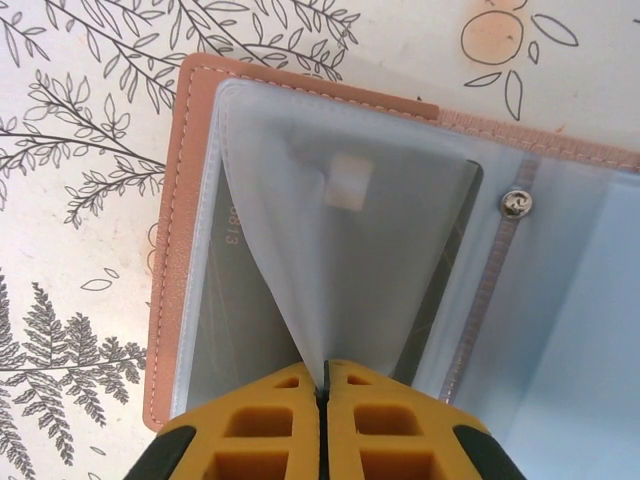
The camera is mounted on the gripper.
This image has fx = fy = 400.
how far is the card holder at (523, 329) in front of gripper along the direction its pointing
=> 0.009 m
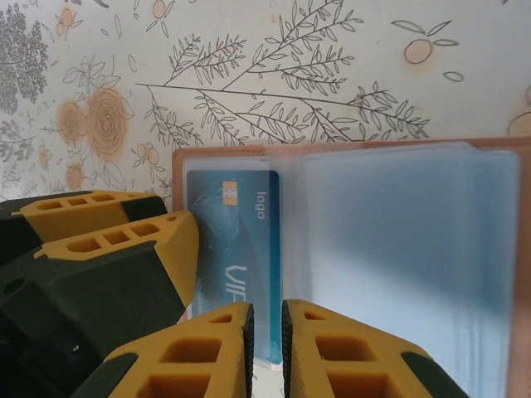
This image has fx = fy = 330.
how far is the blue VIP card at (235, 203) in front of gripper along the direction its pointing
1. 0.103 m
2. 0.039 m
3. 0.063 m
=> 3
